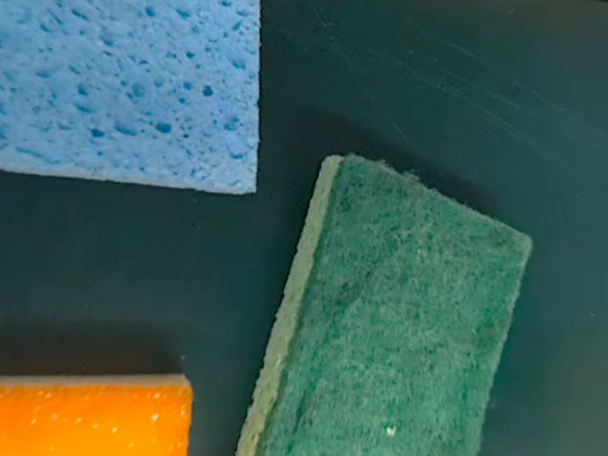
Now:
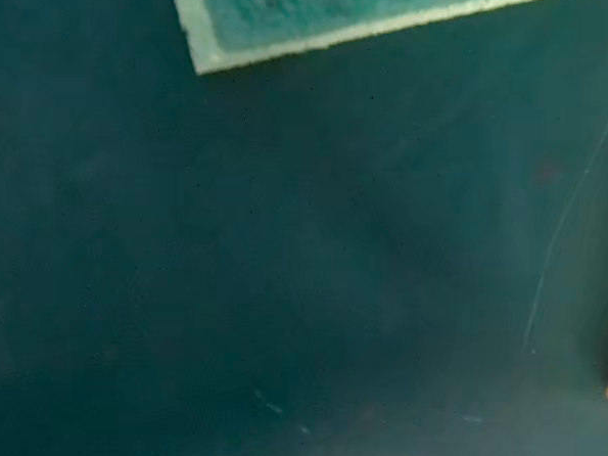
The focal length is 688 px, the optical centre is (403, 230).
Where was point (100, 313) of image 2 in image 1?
out of view
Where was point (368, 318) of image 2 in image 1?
out of view
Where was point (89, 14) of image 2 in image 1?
out of view
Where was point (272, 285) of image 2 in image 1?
out of view
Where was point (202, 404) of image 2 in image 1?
out of view
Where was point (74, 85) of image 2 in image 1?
out of view
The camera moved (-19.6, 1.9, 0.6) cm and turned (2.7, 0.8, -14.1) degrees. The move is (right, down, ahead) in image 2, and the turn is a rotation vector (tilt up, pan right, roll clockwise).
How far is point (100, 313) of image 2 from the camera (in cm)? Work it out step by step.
Same point in image 1: out of view, so can't triangulate
Depth ≈ 9.8 cm
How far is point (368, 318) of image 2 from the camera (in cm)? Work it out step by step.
Same point in image 1: out of view, so can't triangulate
Depth ≈ 11.8 cm
